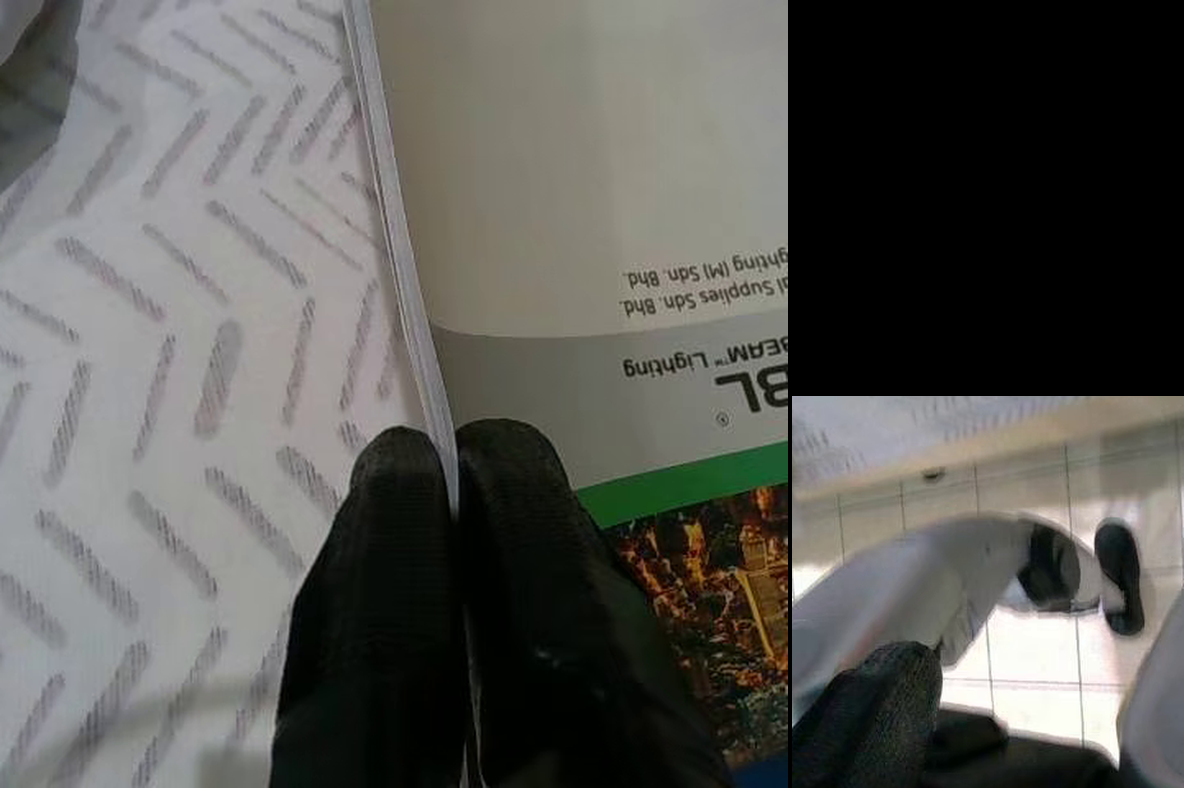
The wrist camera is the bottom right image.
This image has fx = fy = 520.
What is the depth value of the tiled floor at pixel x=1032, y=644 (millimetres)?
Maybe 870 millimetres.
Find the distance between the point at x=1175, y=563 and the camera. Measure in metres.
0.710 metres.
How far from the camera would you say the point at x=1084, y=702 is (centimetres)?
81.6 centimetres, roughly.
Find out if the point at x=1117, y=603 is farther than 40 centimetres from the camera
Yes.
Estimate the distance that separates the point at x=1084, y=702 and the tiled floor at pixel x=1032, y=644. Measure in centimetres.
I'd say 13.3 centimetres.
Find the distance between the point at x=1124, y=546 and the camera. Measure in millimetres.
I'd say 716 millimetres.
